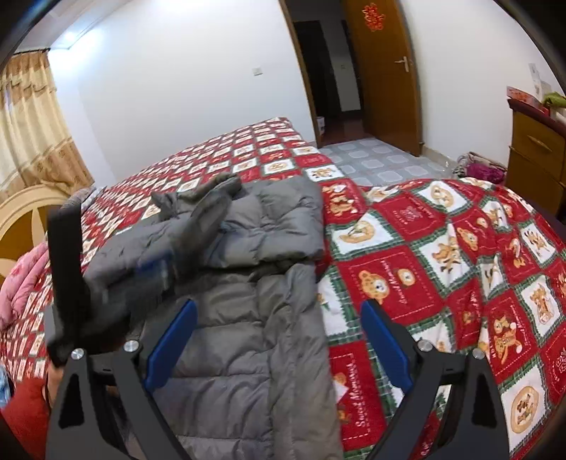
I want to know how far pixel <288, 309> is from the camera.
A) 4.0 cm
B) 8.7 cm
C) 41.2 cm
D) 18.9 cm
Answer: D) 18.9 cm
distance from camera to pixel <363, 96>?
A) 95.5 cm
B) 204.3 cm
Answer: B) 204.3 cm
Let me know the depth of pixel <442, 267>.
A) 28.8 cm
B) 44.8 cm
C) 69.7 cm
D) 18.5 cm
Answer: D) 18.5 cm
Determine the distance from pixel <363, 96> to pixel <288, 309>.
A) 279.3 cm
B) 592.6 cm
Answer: A) 279.3 cm
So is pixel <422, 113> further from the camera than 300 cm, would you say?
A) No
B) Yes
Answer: A) No
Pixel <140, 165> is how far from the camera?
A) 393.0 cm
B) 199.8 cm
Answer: B) 199.8 cm
